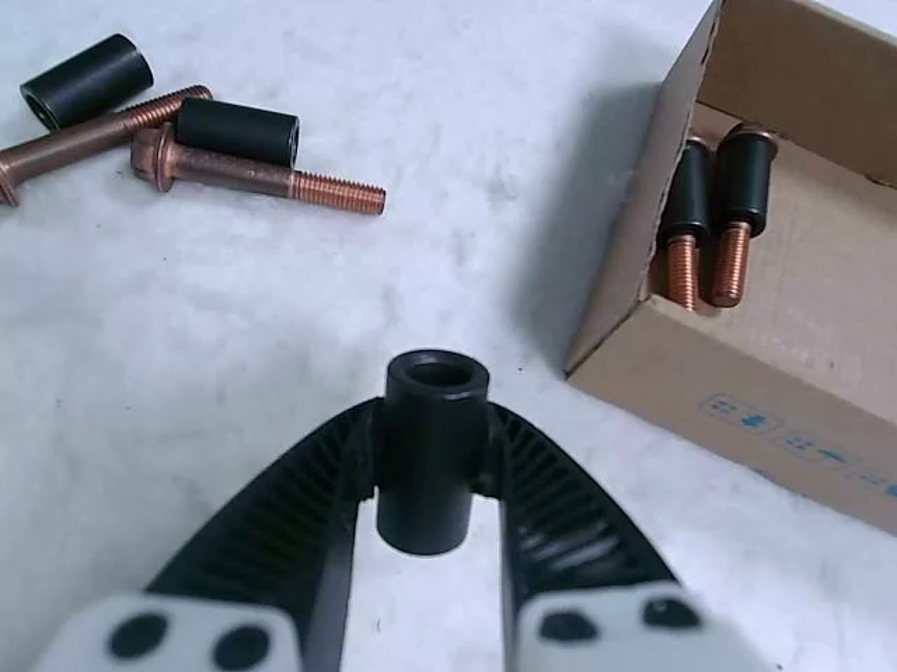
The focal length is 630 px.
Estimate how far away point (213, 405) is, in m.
0.168
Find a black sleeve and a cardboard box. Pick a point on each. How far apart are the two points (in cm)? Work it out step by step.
Black sleeve: pixel (432, 448), depth ≈ 11.8 cm
Cardboard box: pixel (743, 380), depth ≈ 15.0 cm
Gap across the image ≈ 7.3 cm
Depth gap = 15.0 − 11.8 = 3.2 cm
Straight-line distance = √(gap across the image² + depth gap²) = √(7.3² + 3.2²) = 8.0 cm
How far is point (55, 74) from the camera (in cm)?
18.1
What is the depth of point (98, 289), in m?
0.177
